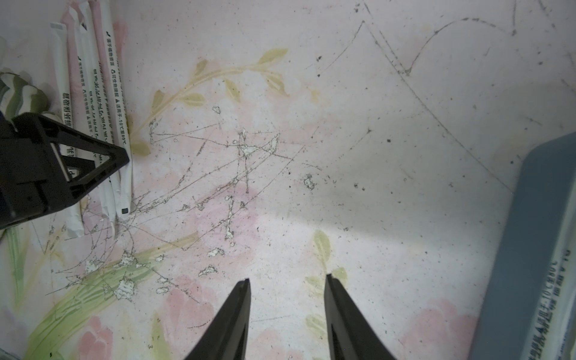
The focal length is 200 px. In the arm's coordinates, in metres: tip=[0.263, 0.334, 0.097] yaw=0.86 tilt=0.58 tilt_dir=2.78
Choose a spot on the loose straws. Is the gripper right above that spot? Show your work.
Loose straws: pixel (115, 93)
Spot straight below the gripper: (307, 247)
Error right in the picture ≈ -0.217 m
Error up in the picture ≈ 0.148 m
Picture right, in the arm's axes = (cos(yaw), sin(yaw)) = (cos(0.86), sin(0.86)) = (0.652, 0.758)
Picture up, in the arm's axes = (-sin(yaw), cos(yaw)) = (-0.758, 0.652)
Move = error right × picture right + error up × picture up = -0.217 × (0.652, 0.758) + 0.148 × (-0.758, 0.652) = (-0.254, -0.068) m
New position = tip + move = (0.263, 0.334) + (-0.254, -0.068) = (0.009, 0.266) m
Length of the move = √((-0.254)² + (-0.068)²) = 0.263 m
Lined up (within 0.02 m)? 0.263 ≥ 0.02, so no
